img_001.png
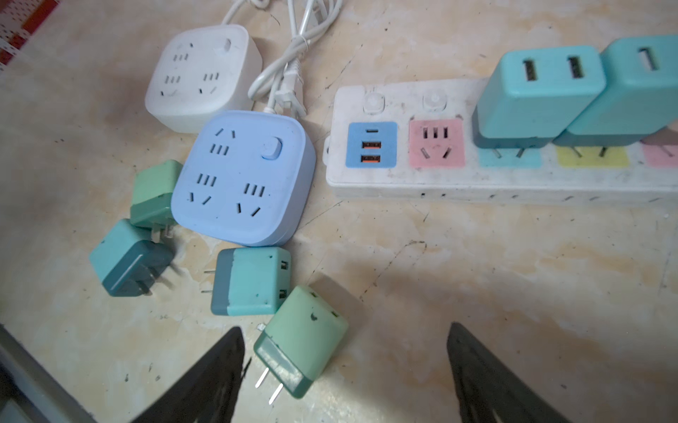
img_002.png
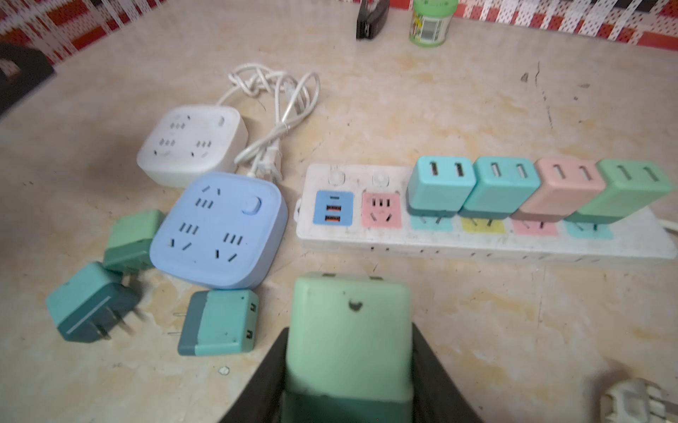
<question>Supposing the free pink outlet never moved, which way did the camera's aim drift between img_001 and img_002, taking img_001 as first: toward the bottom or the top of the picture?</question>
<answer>the top</answer>
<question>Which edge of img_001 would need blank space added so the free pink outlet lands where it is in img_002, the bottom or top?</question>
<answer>top</answer>
